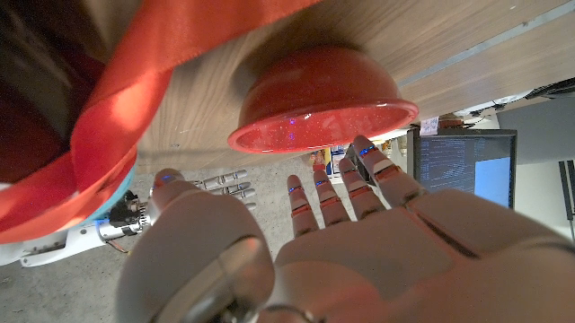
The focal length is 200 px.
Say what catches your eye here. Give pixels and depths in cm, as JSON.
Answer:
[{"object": "bowl", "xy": [321, 97], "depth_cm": 11.0}, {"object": "ribbon", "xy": [144, 99], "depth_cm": 7.9}]

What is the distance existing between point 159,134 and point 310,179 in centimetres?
98.5

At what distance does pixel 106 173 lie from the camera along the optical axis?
0.086 meters

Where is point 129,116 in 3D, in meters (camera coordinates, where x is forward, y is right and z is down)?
(0.082, -0.065, -0.021)

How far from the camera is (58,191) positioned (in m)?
0.093

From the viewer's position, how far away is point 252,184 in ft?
3.295

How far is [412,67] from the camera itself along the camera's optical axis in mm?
198

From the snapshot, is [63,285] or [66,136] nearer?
[66,136]

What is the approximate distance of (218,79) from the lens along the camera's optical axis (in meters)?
0.176

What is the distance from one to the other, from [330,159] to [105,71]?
1037 mm

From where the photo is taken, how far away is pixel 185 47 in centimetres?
6.5

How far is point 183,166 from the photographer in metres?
0.700

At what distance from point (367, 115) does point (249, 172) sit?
0.837 meters

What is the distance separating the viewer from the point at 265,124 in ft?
0.392

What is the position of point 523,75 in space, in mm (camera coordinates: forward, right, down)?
(257, 302, -113)

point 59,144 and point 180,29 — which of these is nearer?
point 180,29

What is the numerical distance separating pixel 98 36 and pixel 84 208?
95mm

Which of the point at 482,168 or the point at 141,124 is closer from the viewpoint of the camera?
the point at 141,124
